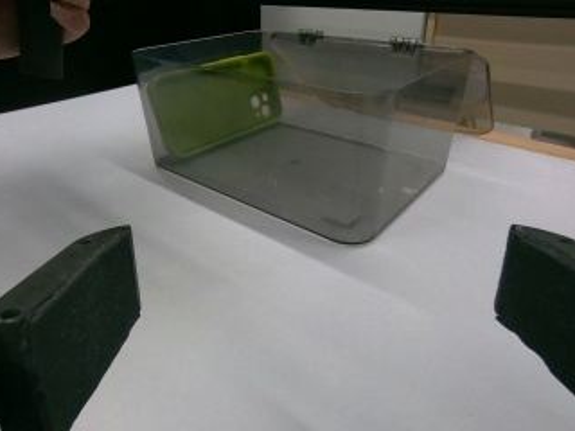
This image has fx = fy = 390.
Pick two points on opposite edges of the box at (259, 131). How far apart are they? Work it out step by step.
True size ≈ 25.4 cm
Edges: (148, 123), (450, 147)
Size in the image = sqrt((450 - 148)^2 + (147 - 123)^2) = 303 px
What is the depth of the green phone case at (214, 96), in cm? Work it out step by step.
True size ≈ 5.4 cm
Edges: (206, 64), (226, 143)
Size in the image = sqrt((226 - 206)^2 + (143 - 64)^2) = 81 px
Depth = focal length * true size / size in the image = 390 * 5.4 / 81 = 26.0 cm
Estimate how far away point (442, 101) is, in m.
0.272
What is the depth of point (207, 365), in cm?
17.9
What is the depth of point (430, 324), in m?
0.199
